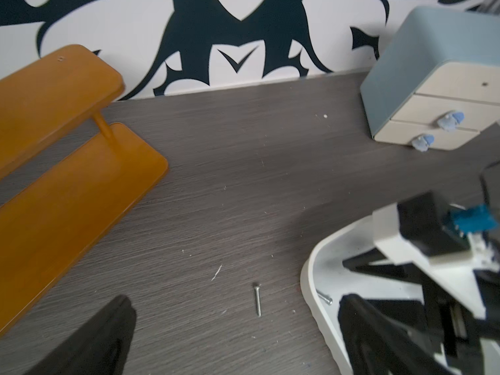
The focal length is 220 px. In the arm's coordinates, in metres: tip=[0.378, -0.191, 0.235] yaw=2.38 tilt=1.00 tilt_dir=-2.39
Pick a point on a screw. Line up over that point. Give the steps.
Screw: pixel (256, 285)
Spot straight below the gripper: (217, 317)
Offset right in the image: about 0.052 m
Offset up in the image: about 0.035 m
Image right, in the arm's axes = (cos(yaw), sin(yaw)) = (cos(2.38), sin(2.38)) = (-0.724, 0.690)
Image up, in the arm's axes = (-sin(yaw), cos(yaw)) = (-0.690, -0.724)
Move = offset right * image right + offset up * image up = 0.052 * (-0.724, 0.690) + 0.035 * (-0.690, -0.724) = (-0.062, 0.011) m
Goal = tip + move = (0.378, -0.191) + (-0.062, 0.011) = (0.316, -0.180) m
Length of the move = sqrt((-0.062)^2 + 0.011^2) = 0.063 m
Lined up already (within 0.02 m)? 0.063 >= 0.02, so no
